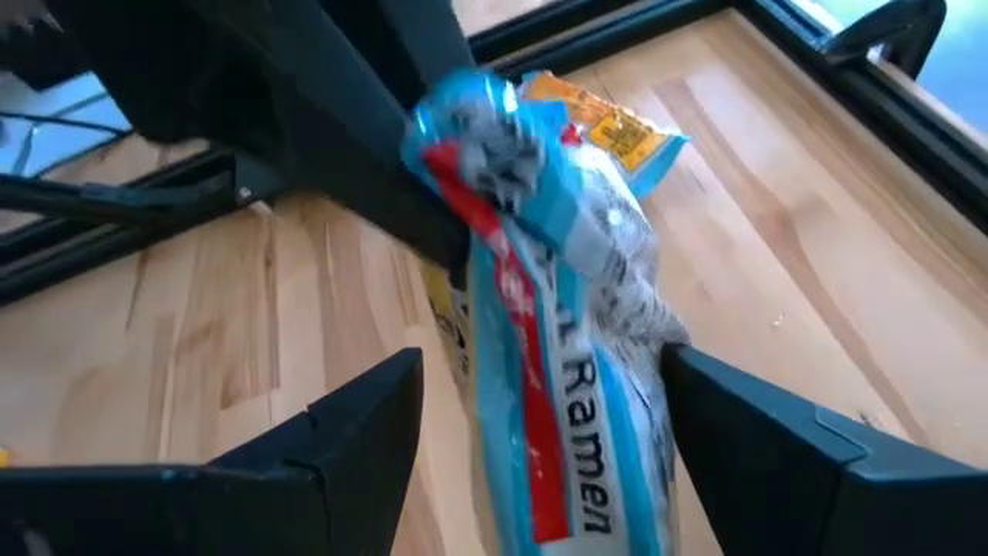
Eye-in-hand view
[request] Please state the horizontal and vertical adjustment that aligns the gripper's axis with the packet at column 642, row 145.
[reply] right: 2.9 inches, up: 0.9 inches
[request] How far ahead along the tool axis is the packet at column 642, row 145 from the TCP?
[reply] roughly 8.5 inches
